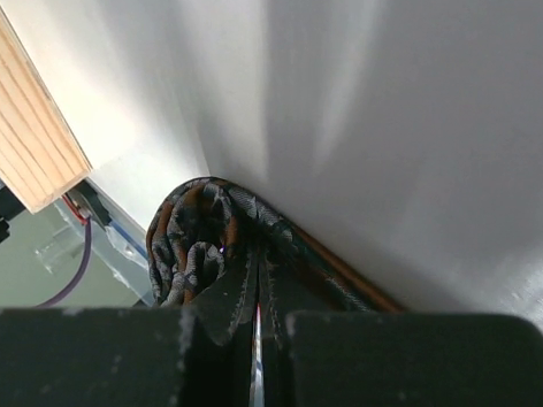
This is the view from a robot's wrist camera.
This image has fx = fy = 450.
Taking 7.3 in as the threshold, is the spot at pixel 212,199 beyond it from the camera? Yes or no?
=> no
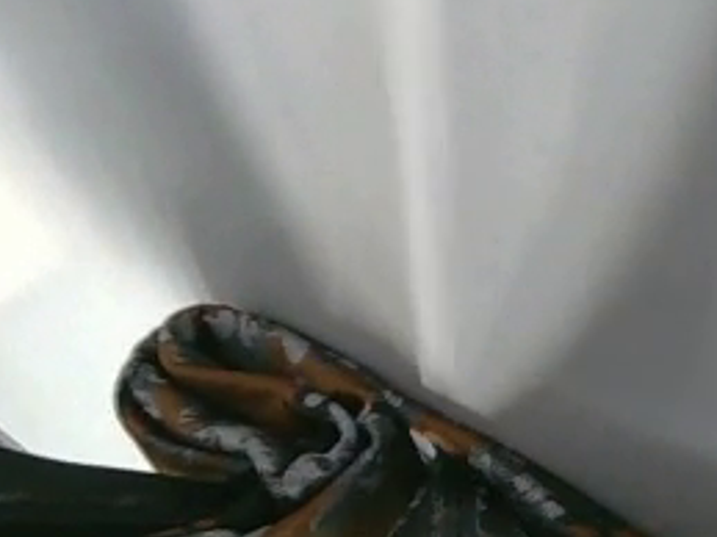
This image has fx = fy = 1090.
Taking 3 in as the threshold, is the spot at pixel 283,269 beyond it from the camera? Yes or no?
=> yes
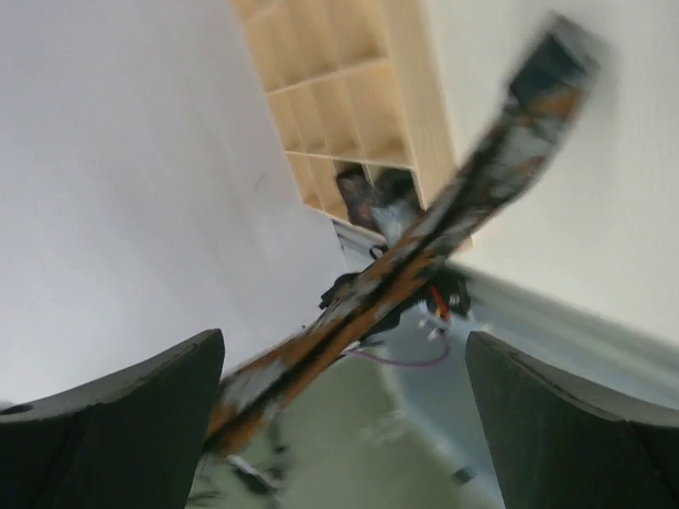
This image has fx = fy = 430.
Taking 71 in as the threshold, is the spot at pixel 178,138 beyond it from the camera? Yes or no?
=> no
